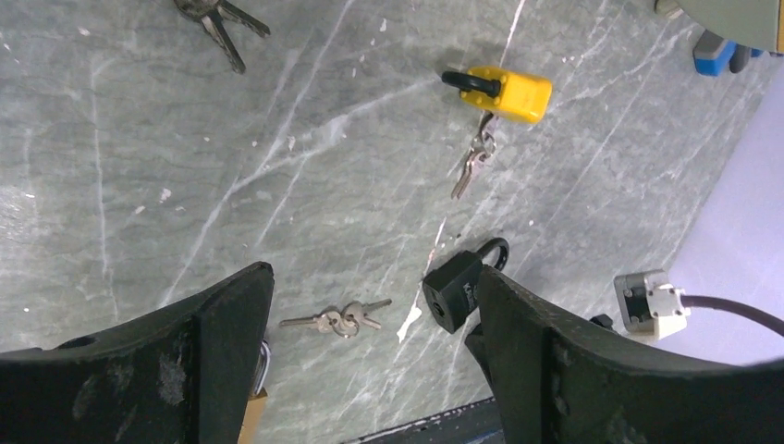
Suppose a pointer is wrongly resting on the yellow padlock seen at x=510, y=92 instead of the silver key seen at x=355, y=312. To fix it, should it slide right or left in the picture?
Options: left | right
left
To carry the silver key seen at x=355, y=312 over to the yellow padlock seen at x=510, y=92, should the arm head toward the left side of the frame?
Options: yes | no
no
